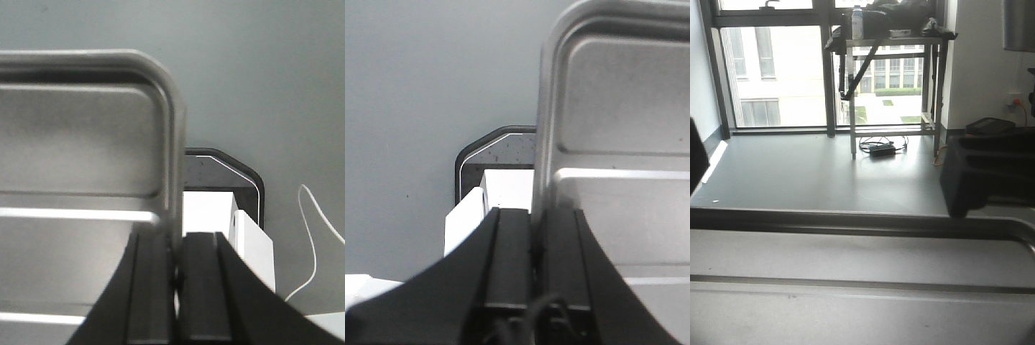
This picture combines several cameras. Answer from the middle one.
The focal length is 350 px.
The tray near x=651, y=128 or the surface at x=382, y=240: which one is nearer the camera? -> the tray near x=651, y=128
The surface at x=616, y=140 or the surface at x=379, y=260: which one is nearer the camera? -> the surface at x=616, y=140
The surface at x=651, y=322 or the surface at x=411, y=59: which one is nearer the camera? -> the surface at x=651, y=322
